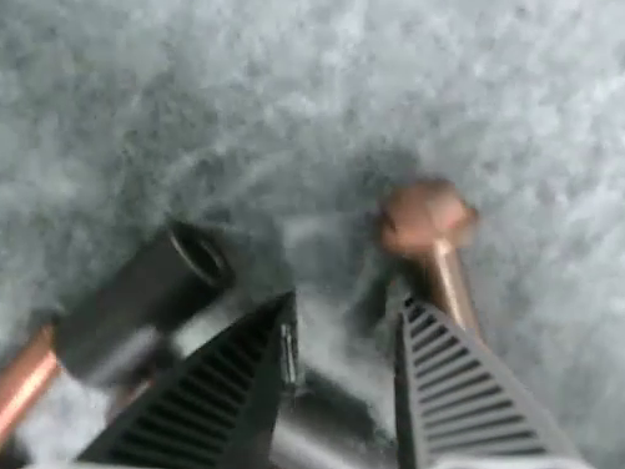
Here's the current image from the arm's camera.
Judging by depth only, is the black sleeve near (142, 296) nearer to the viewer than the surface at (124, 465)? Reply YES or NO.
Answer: NO
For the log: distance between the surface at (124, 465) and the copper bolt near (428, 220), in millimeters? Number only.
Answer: 67
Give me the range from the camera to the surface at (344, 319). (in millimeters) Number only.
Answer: 120
